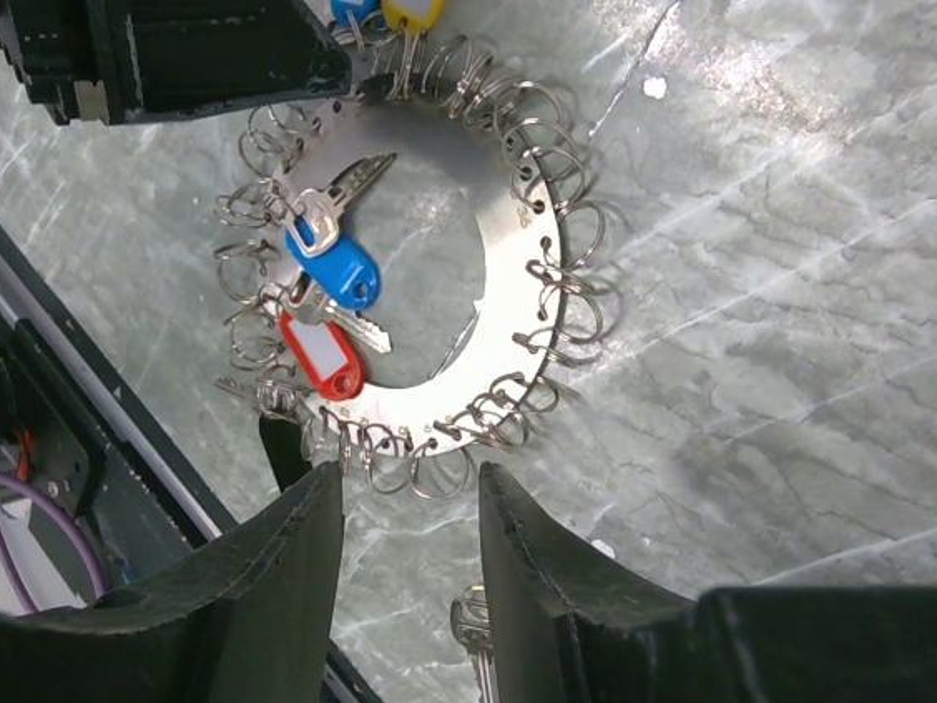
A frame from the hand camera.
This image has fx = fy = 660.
Which way should the camera pan to bring the red key at (324,349) to the middle of the frame: left or right? left
From the middle of the image, which direction, left or right, should a sideways sweep go so that it reaches the border having never met the red key at (324,349)? right
